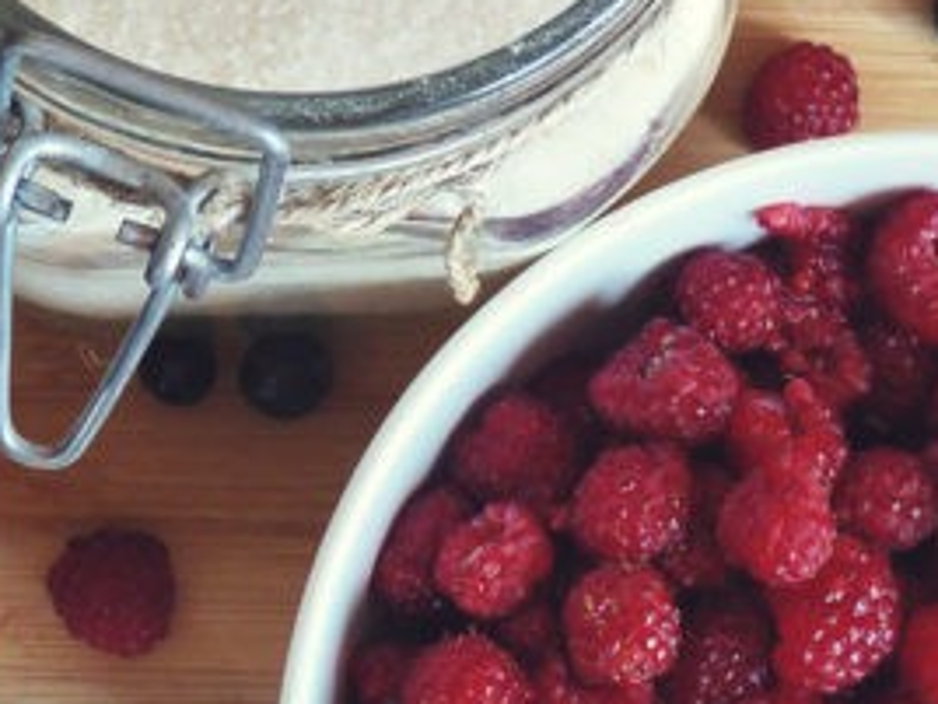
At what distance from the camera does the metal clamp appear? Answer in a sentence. It's roughly 17.3 in from the lens.
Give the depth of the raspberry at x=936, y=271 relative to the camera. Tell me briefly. Approximately 19.7 in.
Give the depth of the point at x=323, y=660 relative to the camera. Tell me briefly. Maybe 19.6 in.
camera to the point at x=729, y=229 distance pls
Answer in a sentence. That's 20.0 in.
